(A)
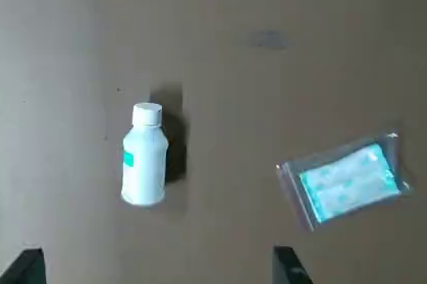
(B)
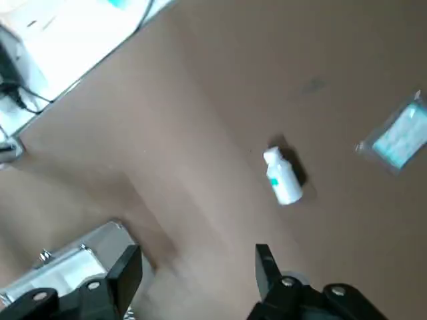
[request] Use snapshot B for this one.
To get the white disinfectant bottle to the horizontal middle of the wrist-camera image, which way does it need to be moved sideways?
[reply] Left.
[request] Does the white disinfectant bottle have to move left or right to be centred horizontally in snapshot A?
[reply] Right.
